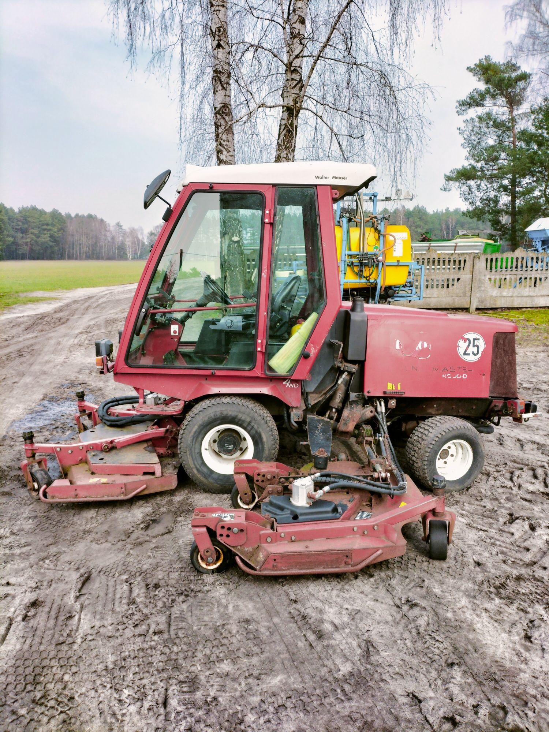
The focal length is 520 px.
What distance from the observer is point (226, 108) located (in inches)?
279

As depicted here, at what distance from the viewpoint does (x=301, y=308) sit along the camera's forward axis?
155 inches

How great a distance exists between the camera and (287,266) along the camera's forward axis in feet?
12.7

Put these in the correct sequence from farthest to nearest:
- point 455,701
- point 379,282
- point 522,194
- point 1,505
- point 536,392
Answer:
point 522,194 > point 379,282 > point 536,392 > point 1,505 > point 455,701

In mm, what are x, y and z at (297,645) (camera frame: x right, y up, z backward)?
(112, -1365, -2521)

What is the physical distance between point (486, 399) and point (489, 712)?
2.53 m

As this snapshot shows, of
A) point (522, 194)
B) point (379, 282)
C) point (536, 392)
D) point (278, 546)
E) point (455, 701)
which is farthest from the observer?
point (522, 194)

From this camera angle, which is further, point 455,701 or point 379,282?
point 379,282

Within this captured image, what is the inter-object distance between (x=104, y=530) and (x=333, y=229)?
2.71m

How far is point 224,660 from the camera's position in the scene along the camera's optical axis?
2.41 meters

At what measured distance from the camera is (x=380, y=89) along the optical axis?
7359 mm

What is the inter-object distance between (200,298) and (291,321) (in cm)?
73

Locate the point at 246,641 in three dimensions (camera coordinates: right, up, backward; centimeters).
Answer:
(-14, -135, -253)

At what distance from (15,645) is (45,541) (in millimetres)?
996

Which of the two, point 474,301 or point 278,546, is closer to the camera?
point 278,546

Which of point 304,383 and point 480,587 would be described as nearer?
point 480,587

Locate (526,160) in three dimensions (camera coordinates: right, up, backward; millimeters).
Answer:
(9890, 8091, -20266)

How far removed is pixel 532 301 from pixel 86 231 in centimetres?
6618

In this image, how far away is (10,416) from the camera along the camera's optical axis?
6191 millimetres

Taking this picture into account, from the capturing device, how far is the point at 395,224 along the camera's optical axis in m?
11.8

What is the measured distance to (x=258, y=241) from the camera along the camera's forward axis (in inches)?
151

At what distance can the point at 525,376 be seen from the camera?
25.3ft

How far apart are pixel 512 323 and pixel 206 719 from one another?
11.8ft
